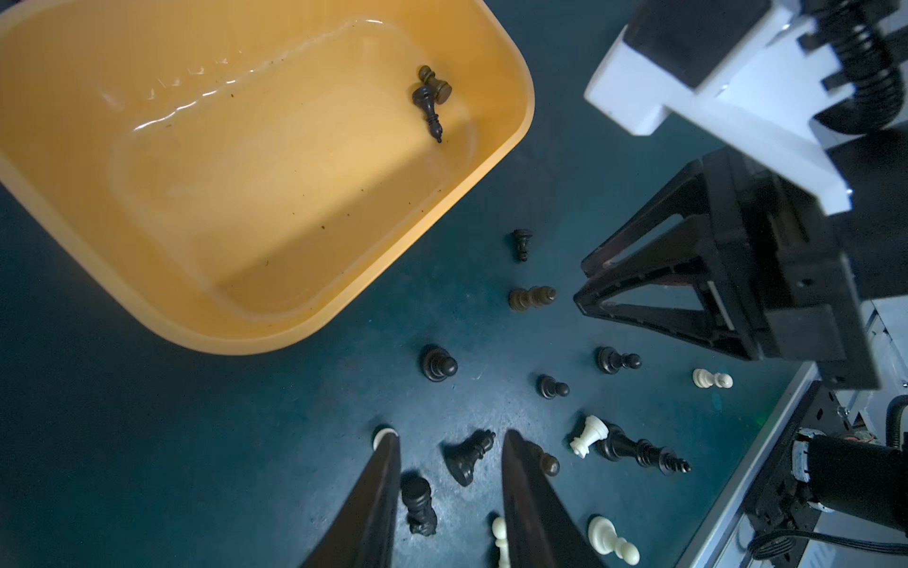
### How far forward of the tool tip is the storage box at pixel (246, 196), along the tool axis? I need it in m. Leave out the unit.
0.13

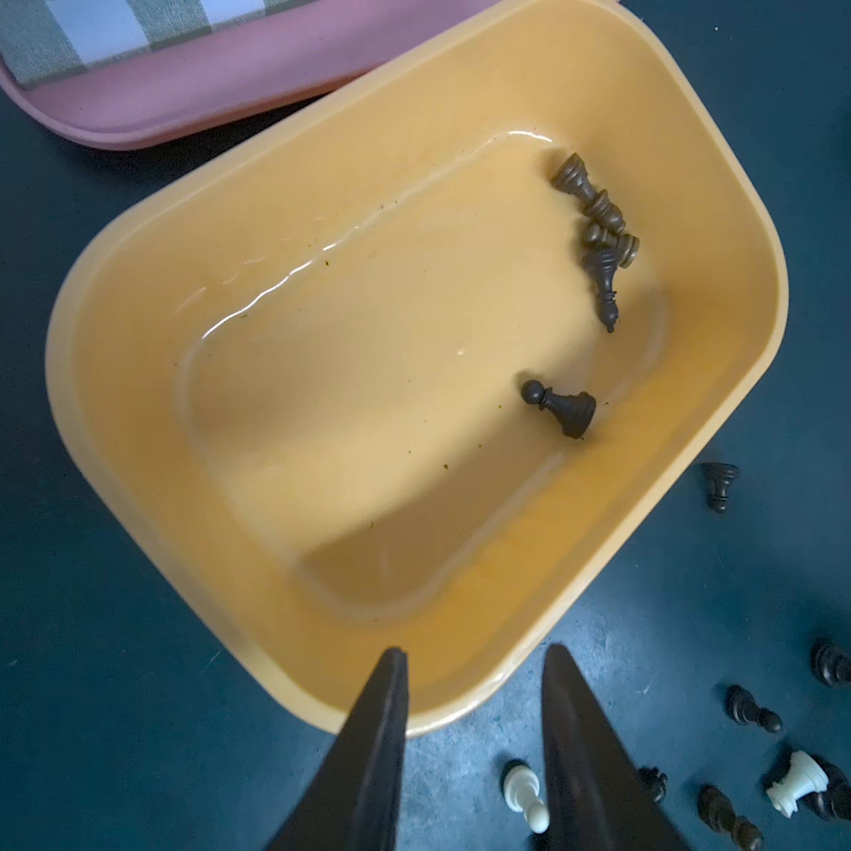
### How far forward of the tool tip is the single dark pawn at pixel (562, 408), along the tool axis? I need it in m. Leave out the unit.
0.14

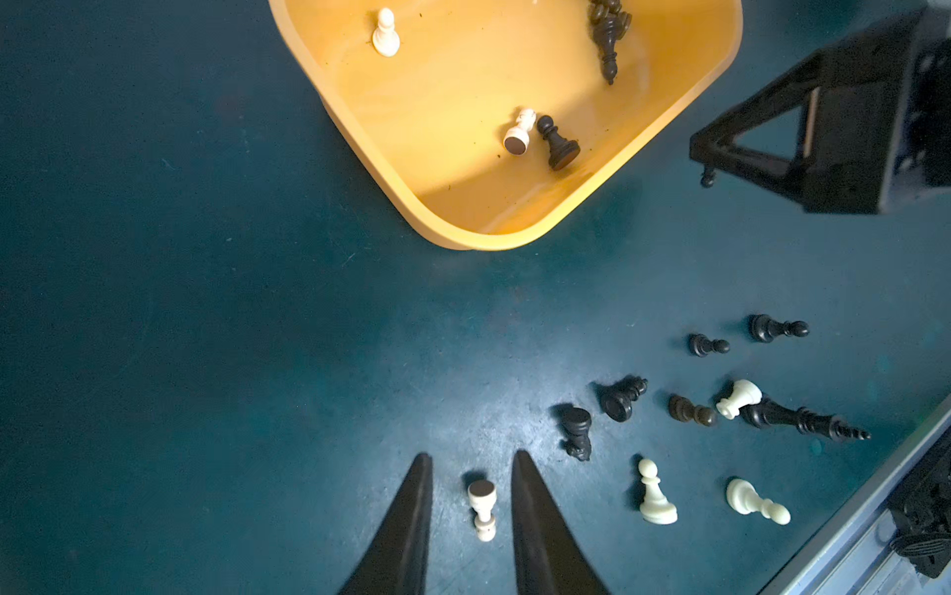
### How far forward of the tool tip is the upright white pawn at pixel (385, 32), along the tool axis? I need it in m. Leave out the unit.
0.17

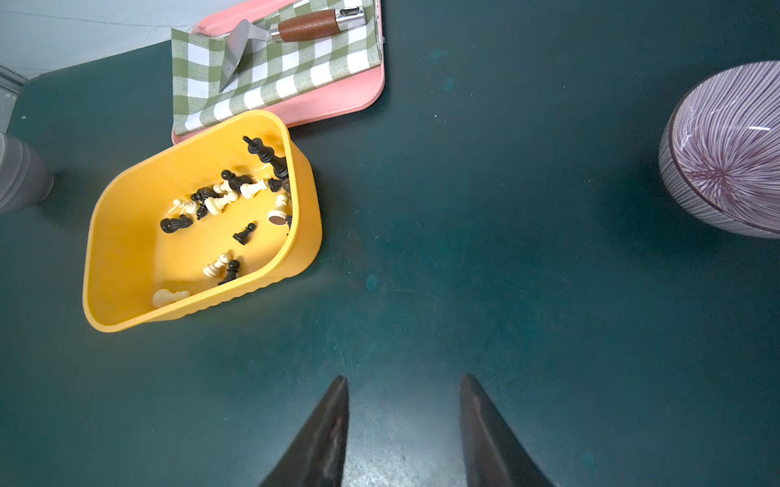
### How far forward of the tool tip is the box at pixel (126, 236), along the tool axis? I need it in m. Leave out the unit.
0.22

